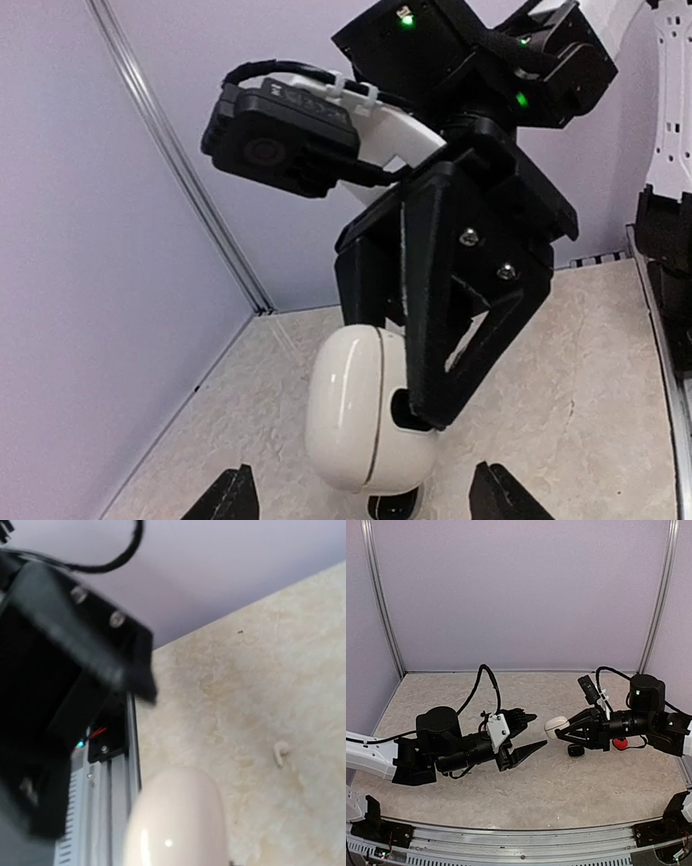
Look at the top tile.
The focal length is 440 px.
Robot, how far forward along the gripper's axis is the white case near (x=356, y=406) from your fingertips?
Answer:
1.2 inches.
